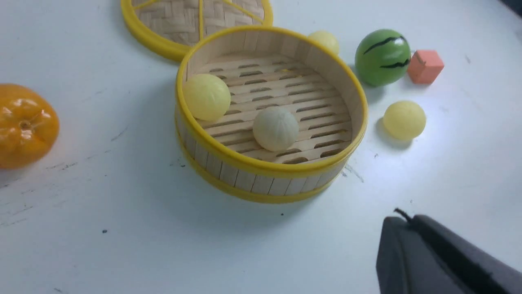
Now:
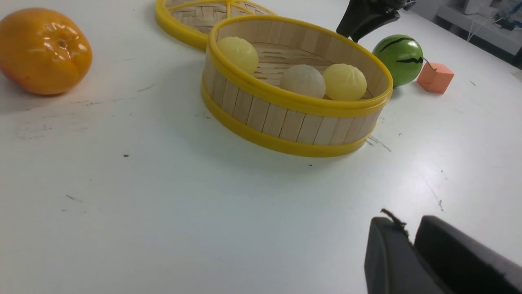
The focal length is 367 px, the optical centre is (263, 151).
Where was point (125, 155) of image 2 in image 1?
[104, 231]
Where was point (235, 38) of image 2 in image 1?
[205, 79]
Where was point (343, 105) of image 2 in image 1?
[312, 168]
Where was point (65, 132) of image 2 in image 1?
[45, 211]
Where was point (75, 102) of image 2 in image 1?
[50, 167]
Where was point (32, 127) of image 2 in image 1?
[13, 209]
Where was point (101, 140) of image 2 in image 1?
[80, 215]
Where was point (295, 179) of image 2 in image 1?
[265, 234]
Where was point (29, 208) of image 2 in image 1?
out of view
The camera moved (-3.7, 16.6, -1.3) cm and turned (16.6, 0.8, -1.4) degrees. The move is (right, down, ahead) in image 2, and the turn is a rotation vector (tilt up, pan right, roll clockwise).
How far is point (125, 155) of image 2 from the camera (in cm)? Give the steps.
Match in image 1: (104, 231)
Lens distortion: small
With the camera's turn undone = (104, 231) rotated by (-16.6, -0.8, 1.4) degrees = (76, 350)
Shift in y = 350 - 155 = 195 px
Pixels from centre = 350 - 151 = 199 px
Depth = (focal length * move down - pixels from centre * move ahead) / shift = (367 * 16.6 - 199 * (-1.3)) / 195 = (6092.2 - (-258.7)) / 195 = 6350.9 / 195 = 32.6 cm
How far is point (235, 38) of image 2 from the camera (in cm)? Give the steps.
Match in image 1: (205, 79)
Lens distortion: small
With the camera's turn undone = (205, 79) rotated by (-16.6, -0.8, 1.4) degrees = (201, 185)
Shift in y = 185 - 38 = 147 px
Pixels from centre = 185 - 151 = 34 px
Depth = (focal length * move down - pixels from centre * move ahead) / shift = (367 * 16.6 - 34 * (-1.3)) / 147 = (6092.2 - (-44.2)) / 147 = 6136.4 / 147 = 41.7 cm
